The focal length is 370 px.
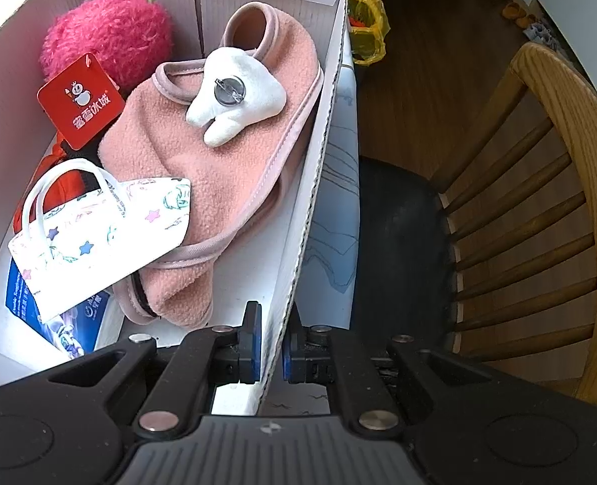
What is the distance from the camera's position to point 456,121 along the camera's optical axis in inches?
50.55

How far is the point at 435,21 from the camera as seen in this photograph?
61.16 inches

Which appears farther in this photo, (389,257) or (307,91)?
(389,257)

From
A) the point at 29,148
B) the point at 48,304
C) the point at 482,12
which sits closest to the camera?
the point at 48,304

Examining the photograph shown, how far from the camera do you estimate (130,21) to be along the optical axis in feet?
0.600

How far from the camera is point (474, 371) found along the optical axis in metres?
0.073

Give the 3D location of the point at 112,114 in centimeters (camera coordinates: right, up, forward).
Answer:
(-11.0, 7.5, 19.2)

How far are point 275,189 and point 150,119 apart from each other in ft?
0.288

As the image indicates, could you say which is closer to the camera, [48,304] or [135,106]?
[48,304]

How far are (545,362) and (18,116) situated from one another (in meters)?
1.302

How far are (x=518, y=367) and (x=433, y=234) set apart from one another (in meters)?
0.635

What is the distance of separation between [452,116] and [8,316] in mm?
1452

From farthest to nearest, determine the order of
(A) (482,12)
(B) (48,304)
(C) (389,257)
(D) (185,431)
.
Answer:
(A) (482,12)
(C) (389,257)
(B) (48,304)
(D) (185,431)

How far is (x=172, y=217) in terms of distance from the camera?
0.163 metres

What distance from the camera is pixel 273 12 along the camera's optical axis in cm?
20.3

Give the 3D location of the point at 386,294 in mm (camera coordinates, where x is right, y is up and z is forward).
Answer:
(139, -83, 577)

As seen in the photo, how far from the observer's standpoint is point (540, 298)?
1.319 ft

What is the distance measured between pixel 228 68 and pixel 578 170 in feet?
1.328

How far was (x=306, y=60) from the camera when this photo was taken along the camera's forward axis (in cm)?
21.8

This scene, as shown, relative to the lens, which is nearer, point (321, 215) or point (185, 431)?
point (185, 431)

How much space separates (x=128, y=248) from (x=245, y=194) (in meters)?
0.069

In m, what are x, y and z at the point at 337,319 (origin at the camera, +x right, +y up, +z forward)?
(0.024, -0.046, 0.223)

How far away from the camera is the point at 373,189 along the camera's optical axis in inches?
25.37
